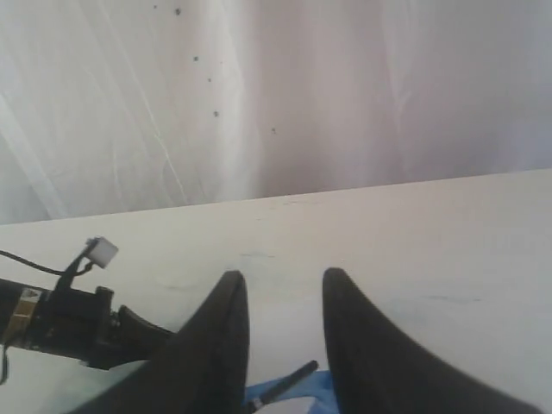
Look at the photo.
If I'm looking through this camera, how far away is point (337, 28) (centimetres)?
68
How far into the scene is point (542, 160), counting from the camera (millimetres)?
705
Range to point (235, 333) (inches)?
4
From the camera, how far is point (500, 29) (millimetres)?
628
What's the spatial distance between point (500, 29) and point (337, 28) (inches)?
9
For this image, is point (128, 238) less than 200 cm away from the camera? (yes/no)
Yes
